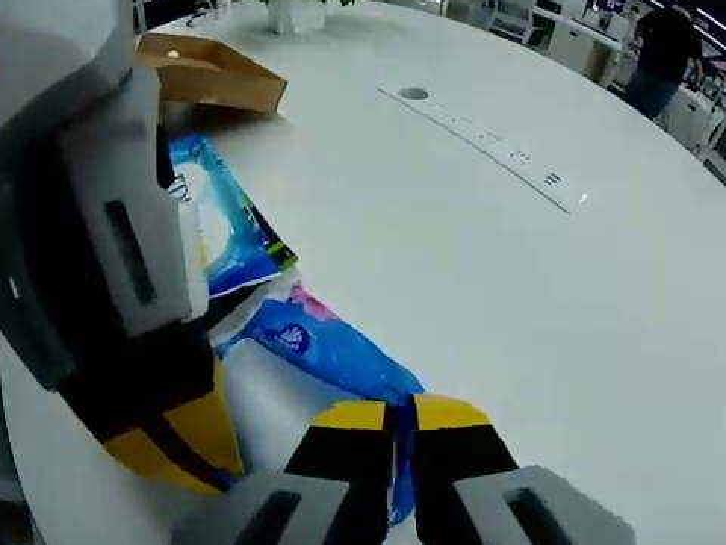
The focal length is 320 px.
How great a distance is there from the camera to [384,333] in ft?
0.613

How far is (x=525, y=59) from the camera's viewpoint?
0.547m

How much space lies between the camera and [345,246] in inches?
8.80

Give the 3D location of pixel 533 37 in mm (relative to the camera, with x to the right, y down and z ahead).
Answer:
(1519, -2195, 2043)

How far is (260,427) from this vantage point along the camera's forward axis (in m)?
0.153

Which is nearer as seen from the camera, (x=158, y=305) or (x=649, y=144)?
(x=158, y=305)

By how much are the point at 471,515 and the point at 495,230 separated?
0.734 feet

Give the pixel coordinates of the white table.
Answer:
(581,291)

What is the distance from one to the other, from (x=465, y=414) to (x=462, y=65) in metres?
0.571

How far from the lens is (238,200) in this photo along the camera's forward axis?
19.7 centimetres

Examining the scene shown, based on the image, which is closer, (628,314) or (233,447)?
(233,447)

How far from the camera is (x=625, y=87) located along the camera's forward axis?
149.1 cm

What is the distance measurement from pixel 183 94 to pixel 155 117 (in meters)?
0.242

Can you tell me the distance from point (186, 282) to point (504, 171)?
29.5 centimetres

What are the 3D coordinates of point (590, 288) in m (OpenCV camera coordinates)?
(0.176, 0.015, 0.203)

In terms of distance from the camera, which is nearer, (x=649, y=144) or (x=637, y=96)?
(x=649, y=144)

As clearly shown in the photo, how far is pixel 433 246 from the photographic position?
0.225 metres

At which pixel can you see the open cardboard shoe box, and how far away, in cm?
(212,73), 22.7 cm

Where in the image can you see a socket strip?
(487,140)

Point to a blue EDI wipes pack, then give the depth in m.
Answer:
(212,224), 0.188 m

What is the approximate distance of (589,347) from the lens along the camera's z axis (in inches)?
6.93
